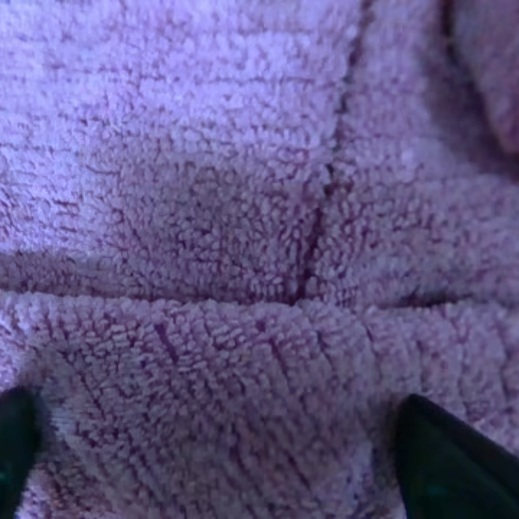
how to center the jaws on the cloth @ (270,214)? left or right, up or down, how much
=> 1.1 centimeters right, 4.1 centimeters up
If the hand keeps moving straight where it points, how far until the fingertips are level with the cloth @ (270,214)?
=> Around 1.3 centimeters
